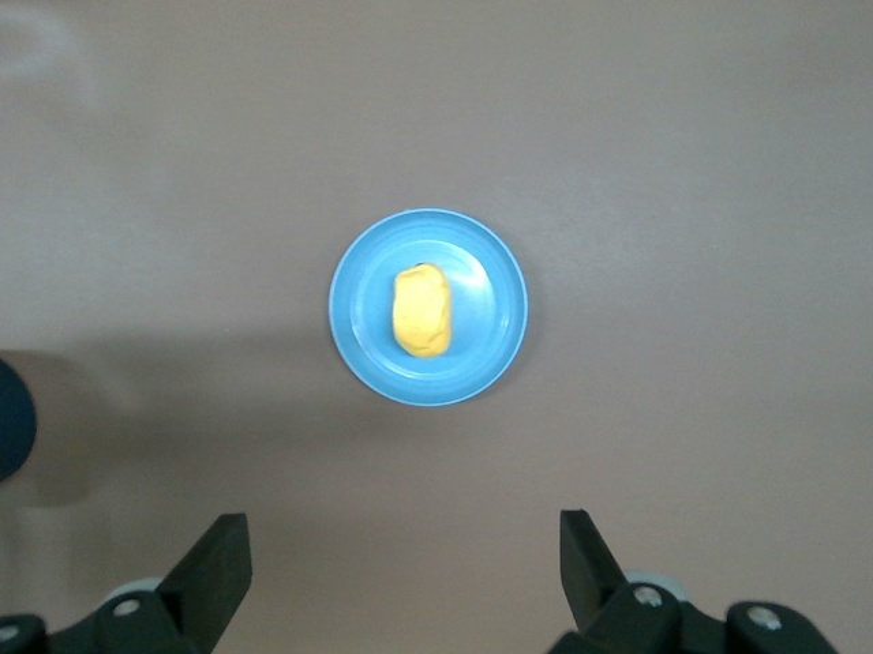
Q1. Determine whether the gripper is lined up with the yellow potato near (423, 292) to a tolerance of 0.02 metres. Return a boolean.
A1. False

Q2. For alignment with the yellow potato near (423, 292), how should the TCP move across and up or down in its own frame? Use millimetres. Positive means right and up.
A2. -1, 55

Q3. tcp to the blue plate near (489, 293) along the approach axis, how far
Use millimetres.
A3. 381

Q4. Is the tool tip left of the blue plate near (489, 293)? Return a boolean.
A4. True

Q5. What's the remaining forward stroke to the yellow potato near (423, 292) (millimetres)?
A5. 342

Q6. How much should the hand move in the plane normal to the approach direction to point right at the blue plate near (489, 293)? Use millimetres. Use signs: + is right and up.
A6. 65, 52

